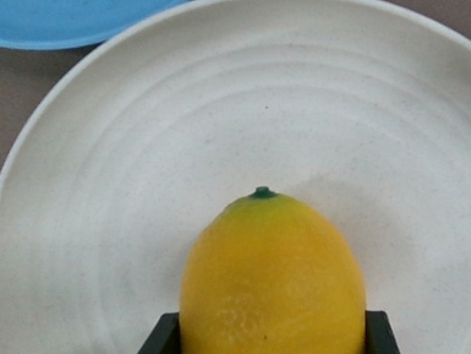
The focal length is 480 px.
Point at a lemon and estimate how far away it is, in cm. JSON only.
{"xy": [273, 317], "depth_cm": 13.2}
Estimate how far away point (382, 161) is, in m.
0.172
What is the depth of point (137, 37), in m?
0.146
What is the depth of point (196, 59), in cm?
16.0
